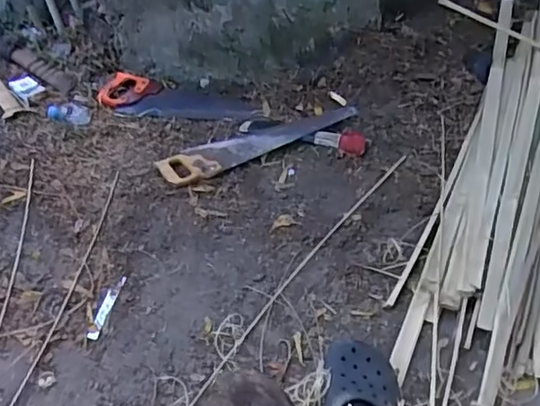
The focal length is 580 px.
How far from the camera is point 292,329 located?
1.11 meters

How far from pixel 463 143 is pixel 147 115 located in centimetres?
83.7

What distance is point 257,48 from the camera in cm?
164.4

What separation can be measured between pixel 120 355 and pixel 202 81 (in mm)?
915

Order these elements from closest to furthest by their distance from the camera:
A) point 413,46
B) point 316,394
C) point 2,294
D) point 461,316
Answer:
1. point 316,394
2. point 461,316
3. point 2,294
4. point 413,46

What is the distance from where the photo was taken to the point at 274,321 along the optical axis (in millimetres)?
1122

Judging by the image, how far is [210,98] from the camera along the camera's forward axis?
1.69 metres

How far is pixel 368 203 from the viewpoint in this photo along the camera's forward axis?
133.6 centimetres

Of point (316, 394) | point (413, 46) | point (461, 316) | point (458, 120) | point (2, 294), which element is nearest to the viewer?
point (316, 394)

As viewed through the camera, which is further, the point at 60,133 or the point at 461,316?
the point at 60,133

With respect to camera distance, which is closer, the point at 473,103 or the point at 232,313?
the point at 232,313

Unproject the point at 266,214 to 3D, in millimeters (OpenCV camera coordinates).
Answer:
(-8, 27, 1340)

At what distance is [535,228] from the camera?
1172mm

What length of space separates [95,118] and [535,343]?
1.21 metres

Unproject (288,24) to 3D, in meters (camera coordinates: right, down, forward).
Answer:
(0.050, -0.490, 1.589)

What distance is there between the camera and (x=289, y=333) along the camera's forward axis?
1.10 meters

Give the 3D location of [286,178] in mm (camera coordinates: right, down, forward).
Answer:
(41, -61, 1416)

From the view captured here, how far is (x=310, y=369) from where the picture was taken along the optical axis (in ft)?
3.42

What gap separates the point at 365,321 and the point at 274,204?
376mm

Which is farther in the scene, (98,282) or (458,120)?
(458,120)

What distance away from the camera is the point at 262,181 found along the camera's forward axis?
4.632ft

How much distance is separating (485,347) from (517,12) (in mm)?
1163

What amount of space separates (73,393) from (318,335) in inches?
18.11
